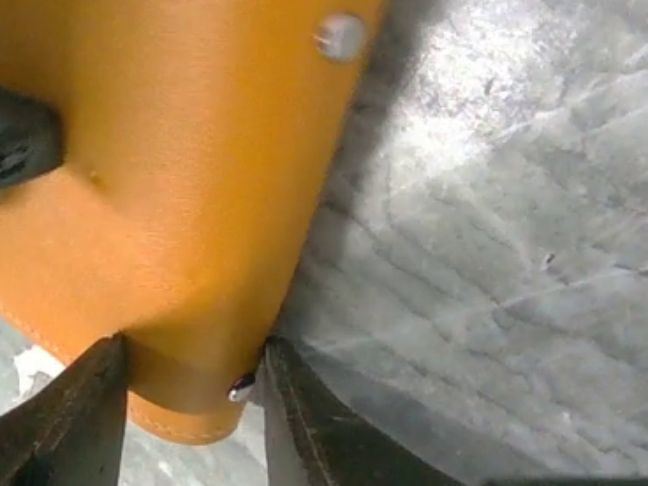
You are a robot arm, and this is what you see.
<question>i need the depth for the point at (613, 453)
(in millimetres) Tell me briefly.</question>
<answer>It's 119 millimetres away.</answer>
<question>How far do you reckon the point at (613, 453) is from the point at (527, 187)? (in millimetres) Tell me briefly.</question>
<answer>Close to 42 millimetres.</answer>
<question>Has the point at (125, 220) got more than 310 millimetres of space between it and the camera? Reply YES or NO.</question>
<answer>NO</answer>
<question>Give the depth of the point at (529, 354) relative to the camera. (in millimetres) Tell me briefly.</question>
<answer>Close to 122 millimetres.</answer>
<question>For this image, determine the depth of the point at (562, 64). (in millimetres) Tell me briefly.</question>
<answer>Close to 104 millimetres.</answer>
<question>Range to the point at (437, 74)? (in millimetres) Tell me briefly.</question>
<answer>Roughly 114 millimetres.</answer>
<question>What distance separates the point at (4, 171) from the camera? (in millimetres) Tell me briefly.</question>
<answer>Estimated at 122 millimetres.</answer>
